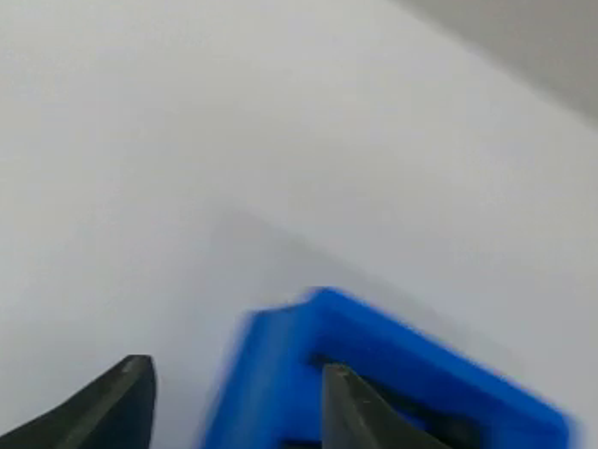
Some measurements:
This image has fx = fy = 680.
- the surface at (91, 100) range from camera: 38.0 centimeters
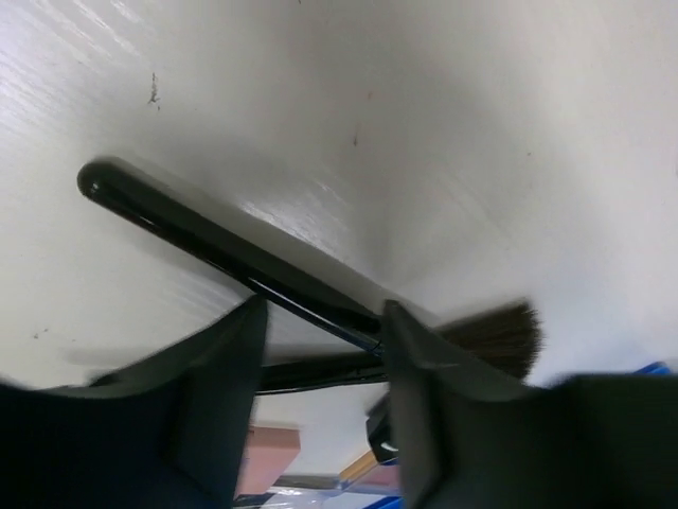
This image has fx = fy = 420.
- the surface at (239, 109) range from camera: 10.5 centimeters
